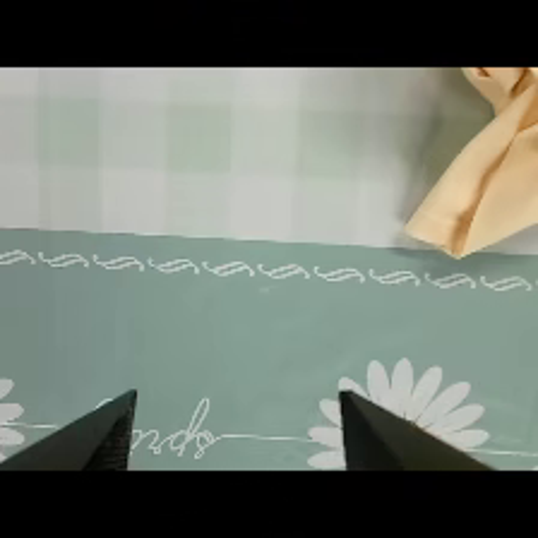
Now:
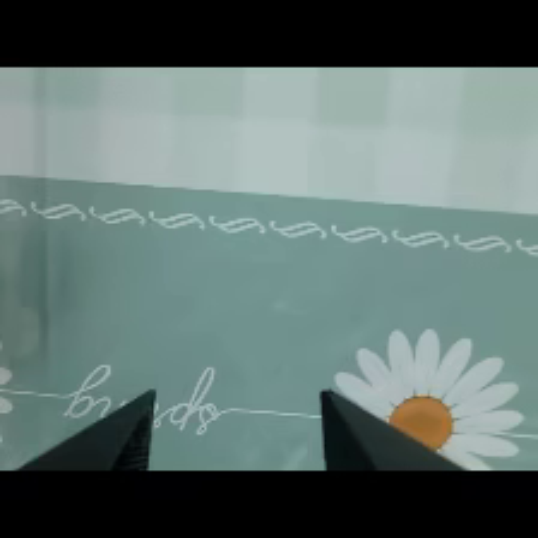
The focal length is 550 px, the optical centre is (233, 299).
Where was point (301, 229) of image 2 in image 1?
[286, 271]
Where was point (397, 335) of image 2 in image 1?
[375, 364]
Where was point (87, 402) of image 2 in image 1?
hidden
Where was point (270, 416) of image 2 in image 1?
[262, 440]
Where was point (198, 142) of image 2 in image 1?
[191, 195]
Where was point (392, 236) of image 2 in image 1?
[369, 275]
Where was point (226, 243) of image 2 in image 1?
[219, 285]
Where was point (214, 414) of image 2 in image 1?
[210, 440]
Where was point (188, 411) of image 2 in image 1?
[186, 438]
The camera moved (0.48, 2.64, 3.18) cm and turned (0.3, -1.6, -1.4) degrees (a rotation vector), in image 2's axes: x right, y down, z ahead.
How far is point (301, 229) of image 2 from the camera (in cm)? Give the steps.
Same point in image 1: (286, 271)
Lens distortion: small
With the camera's turn undone = (286, 271) rotated by (-0.3, 1.6, 1.4) degrees = (302, 275)
Disparity in y = 275 - 229 = 46 px
Pixels from centre = 275 - 299 = -24 px
Depth = (focal length · move down - pixels from centre · move ahead) / disparity = (550 · 2.64 - (-24) · 3.18) / 46 = (1452 - (-76.32)) / 46 = 1528.32 / 46 = 33.2 cm
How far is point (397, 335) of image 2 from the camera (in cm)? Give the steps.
Same point in image 1: (375, 364)
Lens distortion: small
With the camera's turn undone = (375, 364) rotated by (-0.3, 1.6, 1.4) degrees = (390, 371)
Disparity in y = 371 - 335 = 36 px
Pixels from centre = 371 - 299 = 72 px
Depth = (focal length · move down - pixels from centre · move ahead) / disparity = (550 · 2.64 - 72 · 3.18) / 36 = (1452 - 228.96) / 36 = 1223.04 / 36 = 34.0 cm
